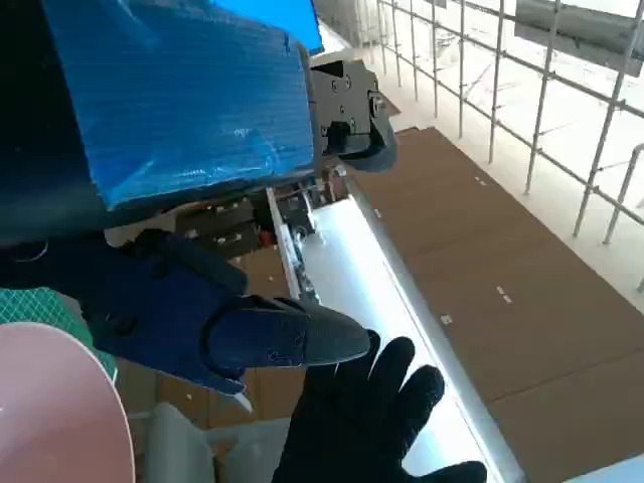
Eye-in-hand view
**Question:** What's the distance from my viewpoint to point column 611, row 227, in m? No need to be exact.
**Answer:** About 2.47m

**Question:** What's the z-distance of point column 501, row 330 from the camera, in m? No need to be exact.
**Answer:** About 1.92m

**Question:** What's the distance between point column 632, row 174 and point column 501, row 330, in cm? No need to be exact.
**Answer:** About 146cm

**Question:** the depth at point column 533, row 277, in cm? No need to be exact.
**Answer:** About 211cm

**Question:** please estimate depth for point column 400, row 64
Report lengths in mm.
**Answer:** About 4736mm

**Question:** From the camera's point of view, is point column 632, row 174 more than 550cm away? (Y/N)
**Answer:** N

